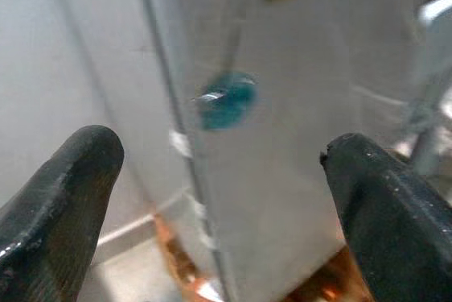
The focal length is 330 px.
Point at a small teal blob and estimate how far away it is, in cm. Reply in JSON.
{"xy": [227, 91], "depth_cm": 34.8}
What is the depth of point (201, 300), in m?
0.711
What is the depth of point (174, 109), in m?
0.350
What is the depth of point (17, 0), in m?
0.647
